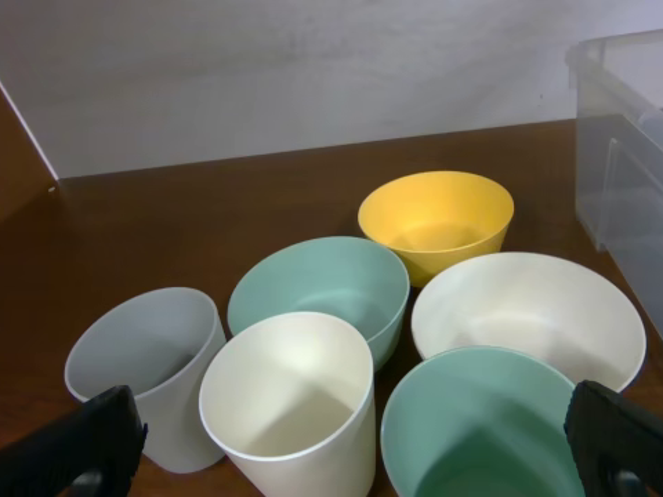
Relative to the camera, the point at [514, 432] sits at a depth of 19.9 centimeters.
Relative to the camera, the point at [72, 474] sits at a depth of 7.6 centimeters.
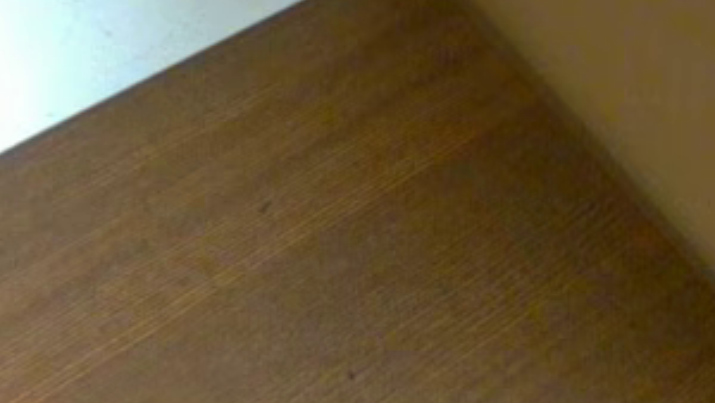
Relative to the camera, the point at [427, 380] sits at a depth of 42.5 centimeters.
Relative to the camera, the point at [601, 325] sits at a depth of 45.2 centimeters.
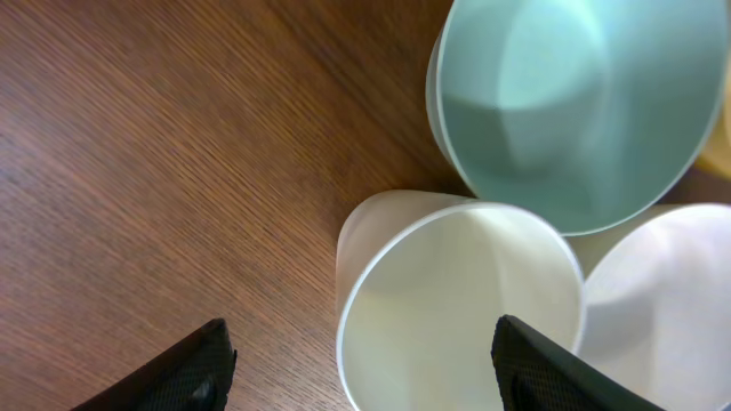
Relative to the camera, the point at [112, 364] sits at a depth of 17.2 centimeters.
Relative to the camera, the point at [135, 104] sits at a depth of 15.2 centimeters.
